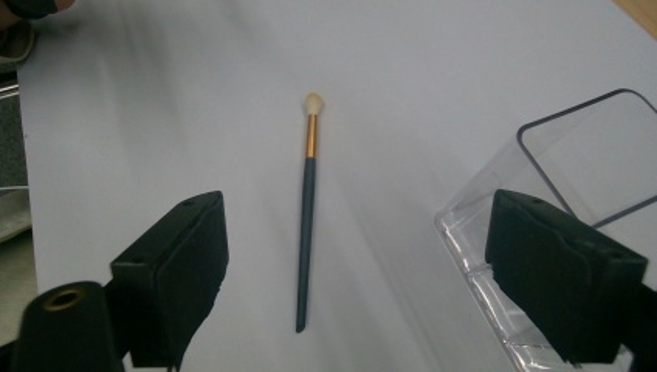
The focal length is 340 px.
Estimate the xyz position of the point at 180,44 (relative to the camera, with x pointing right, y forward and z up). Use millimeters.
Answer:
(-120, 273, 116)

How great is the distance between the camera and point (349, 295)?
0.659ft

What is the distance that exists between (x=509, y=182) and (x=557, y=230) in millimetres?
71

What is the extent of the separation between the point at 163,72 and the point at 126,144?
6.7 cm

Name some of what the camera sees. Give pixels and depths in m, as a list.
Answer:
- brush (307, 210): 0.216 m

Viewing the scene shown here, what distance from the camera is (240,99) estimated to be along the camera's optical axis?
254 mm

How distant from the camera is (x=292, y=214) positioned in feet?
0.721

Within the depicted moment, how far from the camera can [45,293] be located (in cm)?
6.1

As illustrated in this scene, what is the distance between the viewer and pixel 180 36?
0.277 m

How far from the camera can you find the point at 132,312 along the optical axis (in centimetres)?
6.2

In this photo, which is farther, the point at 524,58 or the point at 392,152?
the point at 524,58

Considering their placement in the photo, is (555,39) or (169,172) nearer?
(169,172)

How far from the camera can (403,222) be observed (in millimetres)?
219

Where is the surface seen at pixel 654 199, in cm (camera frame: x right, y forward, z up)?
(12.0, 12.3, -0.5)

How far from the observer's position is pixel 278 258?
20.9cm

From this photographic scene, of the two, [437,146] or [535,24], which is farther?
[535,24]

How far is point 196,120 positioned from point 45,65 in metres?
0.132

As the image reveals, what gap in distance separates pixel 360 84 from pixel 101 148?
0.194 metres
